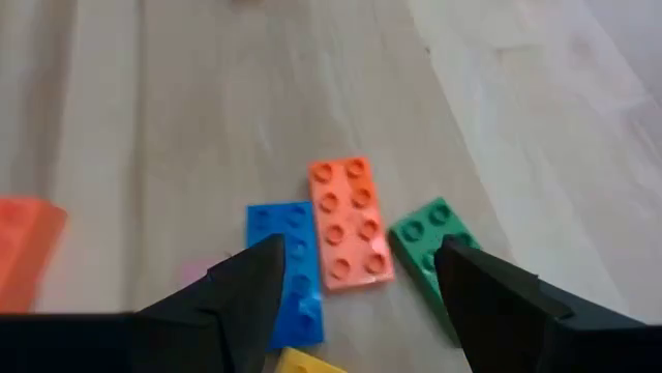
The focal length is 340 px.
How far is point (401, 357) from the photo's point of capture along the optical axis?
0.15m

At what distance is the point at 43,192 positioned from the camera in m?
0.18

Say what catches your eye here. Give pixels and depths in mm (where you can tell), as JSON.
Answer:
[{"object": "green block", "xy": [437, 237]}, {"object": "orange block", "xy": [348, 222], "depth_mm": 160}, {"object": "blue block", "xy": [284, 271]}]

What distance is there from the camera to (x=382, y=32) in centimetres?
23.8

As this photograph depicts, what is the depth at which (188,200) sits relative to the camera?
0.598ft

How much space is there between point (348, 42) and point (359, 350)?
0.633ft

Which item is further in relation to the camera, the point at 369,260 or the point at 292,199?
the point at 292,199

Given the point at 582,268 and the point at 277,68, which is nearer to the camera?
the point at 582,268

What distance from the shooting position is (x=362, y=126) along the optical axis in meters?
0.20

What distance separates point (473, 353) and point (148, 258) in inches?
6.06

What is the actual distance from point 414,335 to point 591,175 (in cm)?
14.4

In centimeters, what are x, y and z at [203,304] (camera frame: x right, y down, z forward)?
(-2.3, 2.1, 6.0)

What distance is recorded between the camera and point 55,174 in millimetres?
186

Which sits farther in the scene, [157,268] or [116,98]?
[116,98]

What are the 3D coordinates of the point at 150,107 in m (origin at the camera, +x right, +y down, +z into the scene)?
(-0.111, -0.051, 0.206)

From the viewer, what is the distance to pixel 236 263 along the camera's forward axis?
0.260 ft

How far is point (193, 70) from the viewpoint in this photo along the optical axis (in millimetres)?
218

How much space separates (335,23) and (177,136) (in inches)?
5.34
